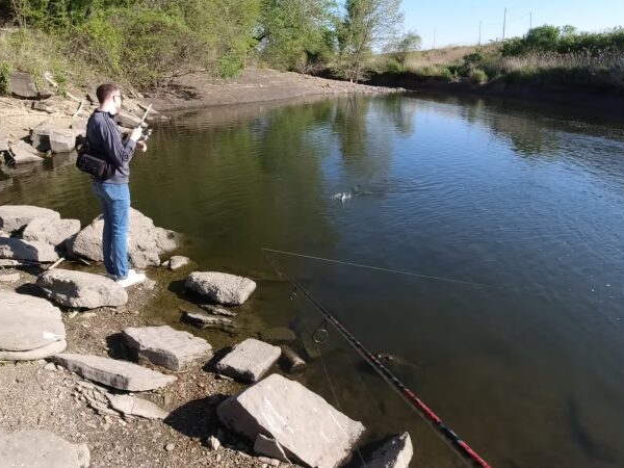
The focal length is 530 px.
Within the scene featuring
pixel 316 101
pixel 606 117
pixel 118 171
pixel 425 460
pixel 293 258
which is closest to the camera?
pixel 425 460

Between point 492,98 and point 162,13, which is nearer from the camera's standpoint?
point 162,13

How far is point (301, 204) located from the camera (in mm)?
11203

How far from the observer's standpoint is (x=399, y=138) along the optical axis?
64.3ft

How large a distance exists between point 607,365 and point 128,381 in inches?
196

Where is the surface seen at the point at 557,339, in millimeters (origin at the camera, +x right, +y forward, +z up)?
(2849, 6355, -1228)

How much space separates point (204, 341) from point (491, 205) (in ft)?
24.9

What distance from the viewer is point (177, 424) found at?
4.43m

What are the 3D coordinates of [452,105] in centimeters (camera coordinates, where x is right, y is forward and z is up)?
(848, 3259, 779)

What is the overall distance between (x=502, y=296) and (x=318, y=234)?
337 centimetres

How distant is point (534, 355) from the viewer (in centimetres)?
605

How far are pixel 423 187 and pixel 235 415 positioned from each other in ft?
30.4

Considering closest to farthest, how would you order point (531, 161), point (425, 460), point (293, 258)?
point (425, 460)
point (293, 258)
point (531, 161)

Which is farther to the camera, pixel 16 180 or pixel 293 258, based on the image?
pixel 16 180

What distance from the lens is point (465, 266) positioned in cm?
820

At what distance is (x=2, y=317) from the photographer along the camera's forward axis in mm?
4916

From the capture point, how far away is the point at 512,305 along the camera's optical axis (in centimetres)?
710

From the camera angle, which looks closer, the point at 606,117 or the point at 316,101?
the point at 606,117

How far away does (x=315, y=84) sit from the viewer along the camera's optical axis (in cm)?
4190

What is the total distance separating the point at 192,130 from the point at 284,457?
19.2 meters

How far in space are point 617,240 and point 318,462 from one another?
7375mm

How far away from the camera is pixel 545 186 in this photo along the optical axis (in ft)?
42.0

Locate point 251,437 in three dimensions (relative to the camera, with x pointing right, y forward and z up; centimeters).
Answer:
(-49, 421, -164)
